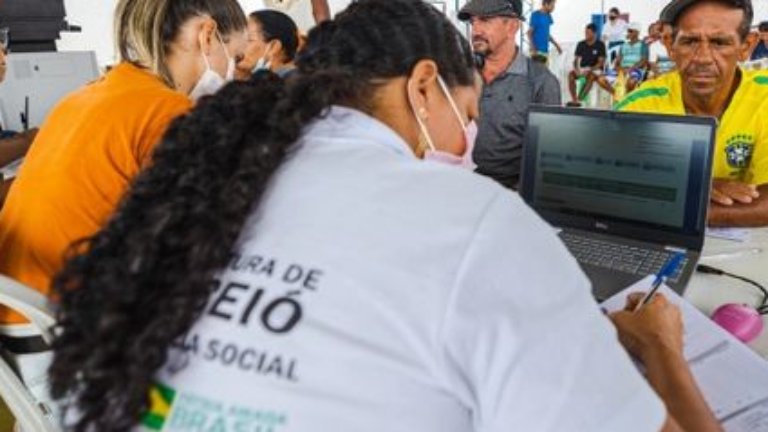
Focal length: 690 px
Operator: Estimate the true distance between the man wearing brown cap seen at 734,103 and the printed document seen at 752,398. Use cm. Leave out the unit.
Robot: 82
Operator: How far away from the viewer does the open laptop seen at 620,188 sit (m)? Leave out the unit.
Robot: 1.20
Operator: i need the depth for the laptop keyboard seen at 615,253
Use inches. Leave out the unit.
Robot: 45
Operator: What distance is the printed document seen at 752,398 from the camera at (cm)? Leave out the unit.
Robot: 78
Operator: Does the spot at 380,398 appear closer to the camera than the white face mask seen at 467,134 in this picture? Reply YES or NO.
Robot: YES
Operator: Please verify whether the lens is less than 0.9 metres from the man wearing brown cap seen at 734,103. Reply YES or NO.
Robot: NO
